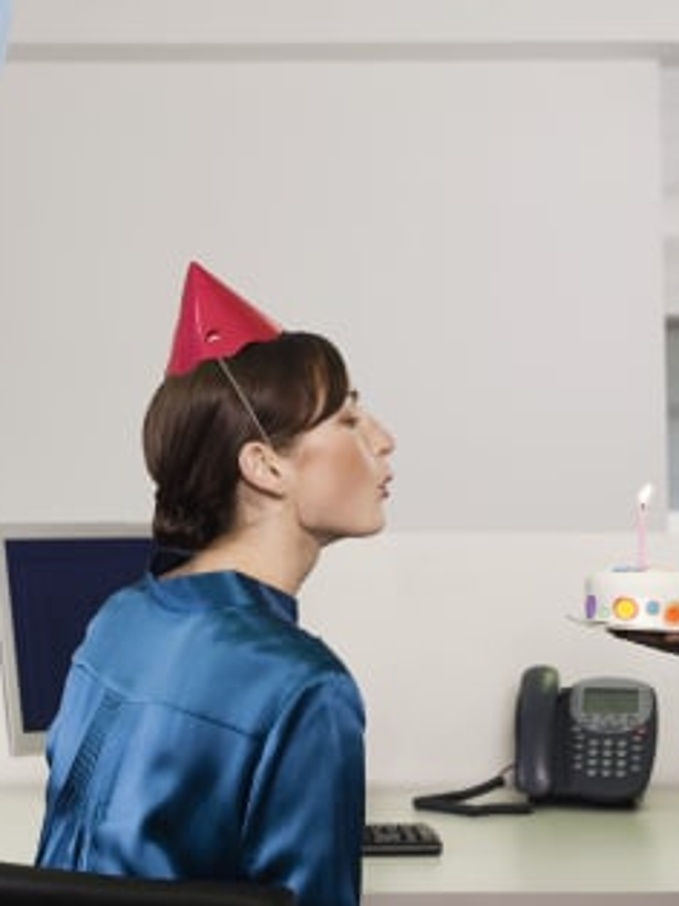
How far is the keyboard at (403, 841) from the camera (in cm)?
211.9
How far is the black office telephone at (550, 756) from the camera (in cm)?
240.6
